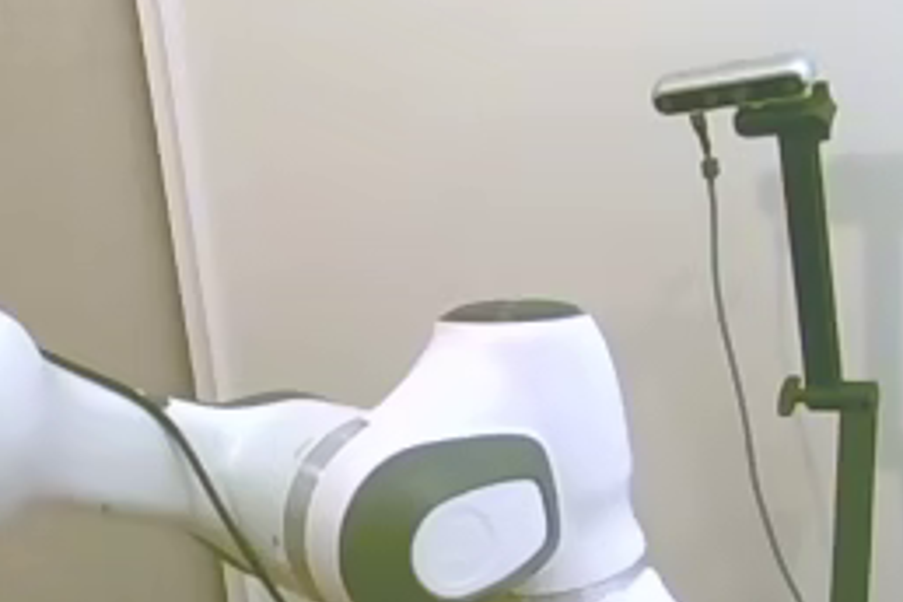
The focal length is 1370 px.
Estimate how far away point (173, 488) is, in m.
0.644
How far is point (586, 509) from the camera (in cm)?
62.8
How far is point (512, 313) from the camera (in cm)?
61.5
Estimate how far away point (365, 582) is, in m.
0.576
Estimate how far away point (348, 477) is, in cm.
58.4
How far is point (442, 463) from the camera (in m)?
0.575
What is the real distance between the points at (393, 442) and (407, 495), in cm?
2.9
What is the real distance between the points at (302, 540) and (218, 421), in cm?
9.0
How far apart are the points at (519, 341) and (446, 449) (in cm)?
6.5
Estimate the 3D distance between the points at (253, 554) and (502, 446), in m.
0.137
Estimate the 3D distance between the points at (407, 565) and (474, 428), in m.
0.070
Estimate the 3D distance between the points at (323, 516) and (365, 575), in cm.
3.3
